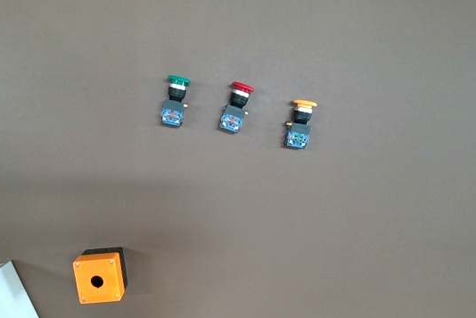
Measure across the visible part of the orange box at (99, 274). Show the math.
True size ≈ 9.0 cm
Opposite edges: (98, 249), (102, 301)
Size in the image = √((102 - 98)² + (301 - 249)²) = 52 px
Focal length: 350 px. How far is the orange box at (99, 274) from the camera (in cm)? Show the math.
Depth = focal length · true size / size in the image = 350 · 9.0 / 52 = 60.6 cm
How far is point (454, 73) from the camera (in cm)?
57.0
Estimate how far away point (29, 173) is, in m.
0.603
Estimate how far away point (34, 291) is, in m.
0.651
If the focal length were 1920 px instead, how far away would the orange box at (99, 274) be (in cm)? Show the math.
Depth = focal length · true size / size in the image = 1920 · 9.0 / 52 = 332.3 cm
